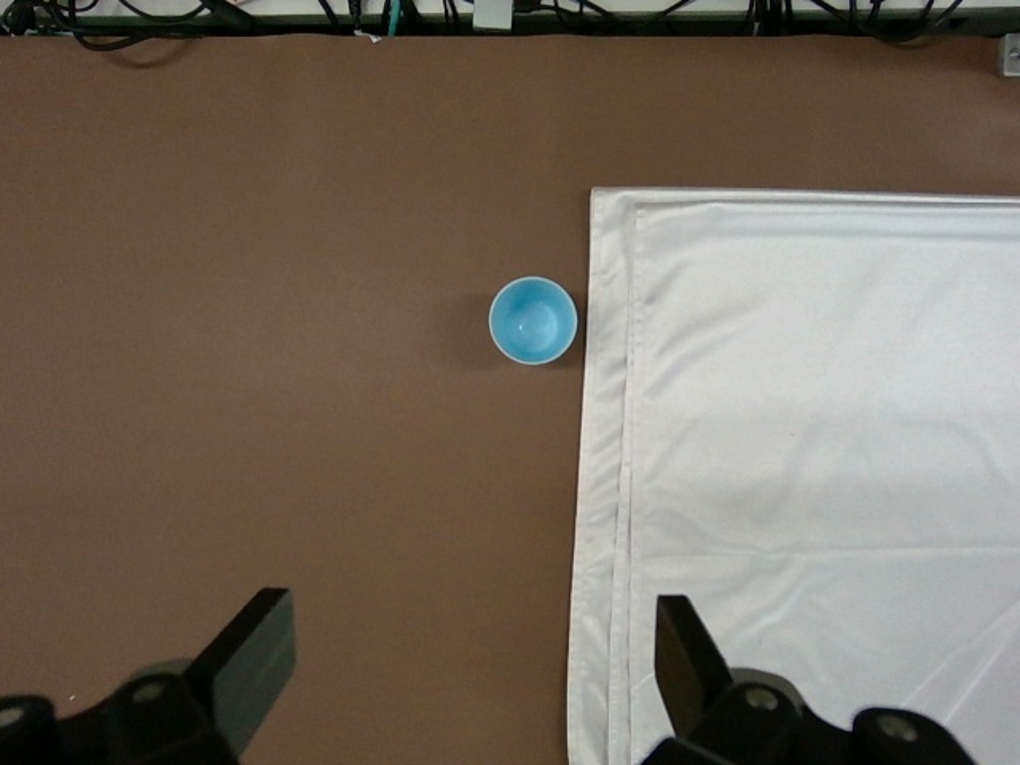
dist the cloth at (802, 421) to the blue cup at (533, 314): 29.2 cm
width across the blue cup at (533, 314): 8.1 cm
measured depth of the blue cup at (533, 314): 60.7 cm
